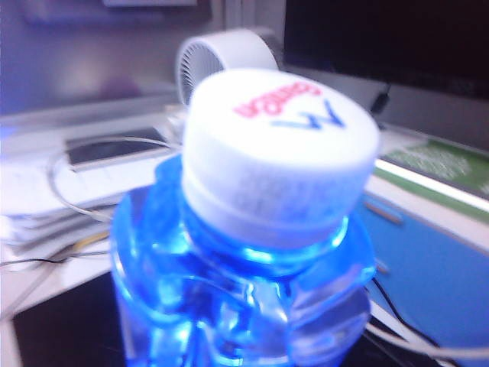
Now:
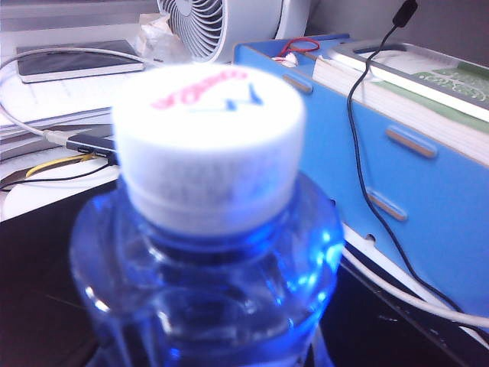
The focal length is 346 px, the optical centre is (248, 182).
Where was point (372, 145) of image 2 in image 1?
[355, 214]
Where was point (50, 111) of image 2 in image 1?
[95, 194]
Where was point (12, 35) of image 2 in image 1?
[63, 131]
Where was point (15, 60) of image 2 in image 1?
[66, 152]
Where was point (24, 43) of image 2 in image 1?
[72, 138]
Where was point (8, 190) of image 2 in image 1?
[60, 262]
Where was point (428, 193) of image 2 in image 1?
[401, 252]
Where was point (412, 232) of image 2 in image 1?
[395, 285]
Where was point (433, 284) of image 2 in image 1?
[418, 330]
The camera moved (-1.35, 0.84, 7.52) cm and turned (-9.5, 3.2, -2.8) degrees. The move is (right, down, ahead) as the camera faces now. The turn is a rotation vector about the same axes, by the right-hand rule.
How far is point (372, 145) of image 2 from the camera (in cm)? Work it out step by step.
In image 1: (355, 214)
Lens distortion: small
Without the rotation = (355, 214) rotated by (9.5, -3.2, 2.8) degrees = (334, 161)
Shift in x = 334 - 372 = -38 px
Pixels from centre = 334 - 248 = 86 px
Depth = (focal length · move right - pixels from centre · move ahead) / shift = (346 · (-1.35) - 86 · 7.52) / (-38) = (-467.1 - 646.72) / (-38) = -1113.82 / (-38) = 29.3 cm
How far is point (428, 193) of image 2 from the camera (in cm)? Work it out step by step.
In image 1: (401, 252)
Lens distortion: small
Without the rotation = (401, 252) rotated by (9.5, -3.2, 2.8) degrees = (373, 199)
Shift in x = 373 - 428 = -55 px
Pixels from centre = 373 - 248 = 125 px
Depth = (focal length · move right - pixels from centre · move ahead) / shift = (346 · (-1.35) - 125 · 7.52) / (-55) = (-467.1 - 940) / (-55) = -1407.1 / (-55) = 25.6 cm
